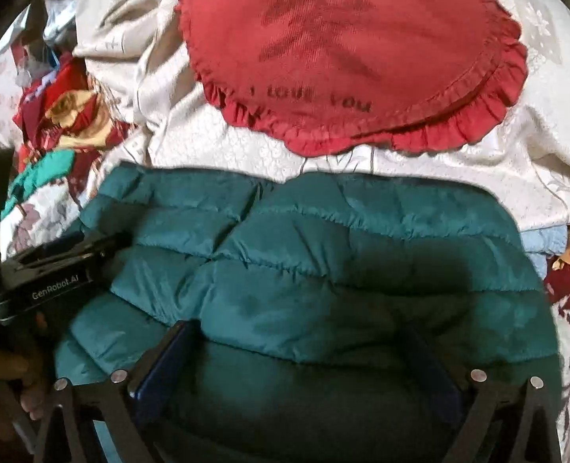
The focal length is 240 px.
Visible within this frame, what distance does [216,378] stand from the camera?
87 millimetres

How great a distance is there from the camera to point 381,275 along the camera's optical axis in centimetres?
11.3

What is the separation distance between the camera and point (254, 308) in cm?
10.6

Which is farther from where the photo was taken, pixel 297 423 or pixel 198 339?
pixel 198 339

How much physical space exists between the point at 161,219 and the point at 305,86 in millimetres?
188

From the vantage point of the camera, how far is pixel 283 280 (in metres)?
0.117

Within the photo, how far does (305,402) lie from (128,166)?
296 millimetres

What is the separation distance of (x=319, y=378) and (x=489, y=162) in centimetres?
31.7

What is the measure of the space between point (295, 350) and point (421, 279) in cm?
7.2

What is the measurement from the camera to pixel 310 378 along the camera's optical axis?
0.278ft

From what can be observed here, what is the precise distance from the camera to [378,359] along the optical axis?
3.49 inches

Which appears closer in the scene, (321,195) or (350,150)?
(321,195)

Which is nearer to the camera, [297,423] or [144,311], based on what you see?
[297,423]

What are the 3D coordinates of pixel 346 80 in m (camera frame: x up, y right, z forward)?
(0.153, 0.059, 0.205)

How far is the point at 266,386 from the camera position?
83 mm

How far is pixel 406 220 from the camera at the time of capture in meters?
0.133

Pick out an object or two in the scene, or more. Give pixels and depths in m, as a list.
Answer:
- red frilled round cushion (352, 52): 0.183 m
- cream quilt (252, 152): 0.298 m

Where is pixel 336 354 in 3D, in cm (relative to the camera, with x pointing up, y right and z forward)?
(-5.1, 2.1, 9.0)
